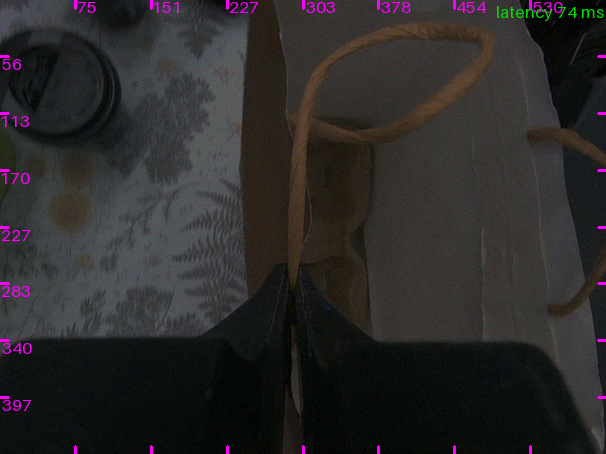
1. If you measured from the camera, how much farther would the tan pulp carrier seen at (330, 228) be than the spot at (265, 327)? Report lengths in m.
0.260 m
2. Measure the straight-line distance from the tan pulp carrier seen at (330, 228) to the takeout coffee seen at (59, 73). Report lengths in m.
0.250 m
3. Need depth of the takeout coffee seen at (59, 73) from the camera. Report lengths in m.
0.276 m
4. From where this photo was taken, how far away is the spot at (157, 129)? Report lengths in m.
0.384 m
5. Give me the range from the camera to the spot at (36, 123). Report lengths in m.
0.272 m
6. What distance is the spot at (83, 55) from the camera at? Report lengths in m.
0.279 m
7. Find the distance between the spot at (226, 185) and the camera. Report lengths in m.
0.396 m
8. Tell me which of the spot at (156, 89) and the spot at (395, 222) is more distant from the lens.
The spot at (156, 89)
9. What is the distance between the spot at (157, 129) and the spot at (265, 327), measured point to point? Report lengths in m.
0.353 m
